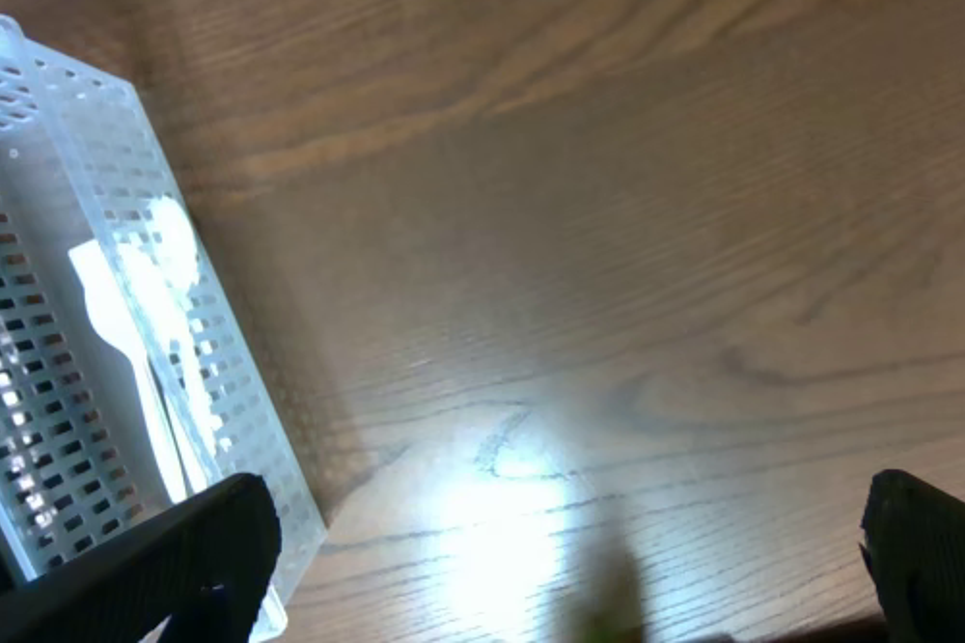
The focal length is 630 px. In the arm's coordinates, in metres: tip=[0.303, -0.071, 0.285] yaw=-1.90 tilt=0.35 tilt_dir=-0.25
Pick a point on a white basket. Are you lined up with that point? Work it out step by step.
White basket: pixel (107, 199)
Going straight down, the gripper lands at: (574, 308)
Error right in the picture ≈ -0.236 m
Error up in the picture ≈ 0.063 m
Picture right, in the arm's axes = (cos(yaw), sin(yaw)) = (cos(-1.90), sin(-1.90)) = (-0.323, -0.946)
Picture up, in the arm's axes = (-sin(yaw), cos(yaw)) = (0.946, -0.323)
Move = error right · picture right + error up · picture up = -0.236 · (-0.323, -0.946) + 0.063 · (0.946, -0.323) = (0.136, 0.203) m
New position = tip + move = (0.303, -0.071) + (0.136, 0.203) = (0.439, 0.132) m
Distance to move = √(0.136² + 0.203²) = 0.244 m
Lined up (within 0.02 m)? 0.244 ≥ 0.02, so no
